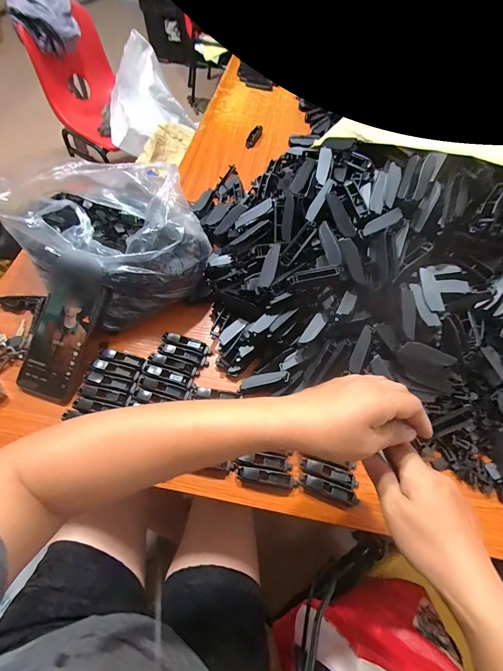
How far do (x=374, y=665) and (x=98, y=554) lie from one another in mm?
400

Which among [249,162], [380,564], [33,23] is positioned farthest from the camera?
[33,23]

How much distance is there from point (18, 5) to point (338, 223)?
153.8 centimetres

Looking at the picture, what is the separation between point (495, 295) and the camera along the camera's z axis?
41.6cm

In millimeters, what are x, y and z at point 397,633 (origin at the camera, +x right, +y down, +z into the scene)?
(223, 454, 467)

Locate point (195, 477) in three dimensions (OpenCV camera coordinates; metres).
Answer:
(-0.069, 0.176, 0.378)

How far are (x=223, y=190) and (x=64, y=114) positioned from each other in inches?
49.94

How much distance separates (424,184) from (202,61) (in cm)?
212.1

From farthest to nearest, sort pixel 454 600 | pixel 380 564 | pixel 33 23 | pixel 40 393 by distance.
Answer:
pixel 33 23, pixel 380 564, pixel 40 393, pixel 454 600

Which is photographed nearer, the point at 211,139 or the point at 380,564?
the point at 380,564

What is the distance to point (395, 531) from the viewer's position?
24.3cm

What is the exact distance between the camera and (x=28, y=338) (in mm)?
450

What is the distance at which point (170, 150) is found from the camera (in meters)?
1.283

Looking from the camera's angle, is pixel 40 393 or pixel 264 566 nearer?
pixel 40 393

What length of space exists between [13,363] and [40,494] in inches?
12.63

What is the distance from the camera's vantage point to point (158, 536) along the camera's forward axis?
71.4 cm

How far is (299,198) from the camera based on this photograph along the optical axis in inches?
17.51

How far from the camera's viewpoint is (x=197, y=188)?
0.653m

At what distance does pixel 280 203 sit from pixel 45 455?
1.339 ft

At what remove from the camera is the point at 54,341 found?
424 millimetres

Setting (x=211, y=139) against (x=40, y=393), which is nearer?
(x=40, y=393)

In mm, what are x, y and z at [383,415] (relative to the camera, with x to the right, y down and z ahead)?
(102, 61, 236)

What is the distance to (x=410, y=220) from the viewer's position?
419 mm
